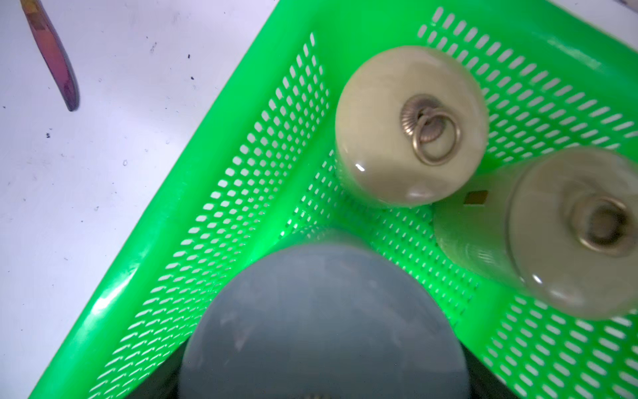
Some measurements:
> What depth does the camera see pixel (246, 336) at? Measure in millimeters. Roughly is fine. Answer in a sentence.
In this image, the depth of pixel (246, 336) is roughly 55 mm.
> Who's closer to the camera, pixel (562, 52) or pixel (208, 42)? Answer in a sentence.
Checking pixel (562, 52) against pixel (208, 42), the one with less depth is pixel (562, 52).
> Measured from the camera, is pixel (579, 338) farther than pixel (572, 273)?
Yep.
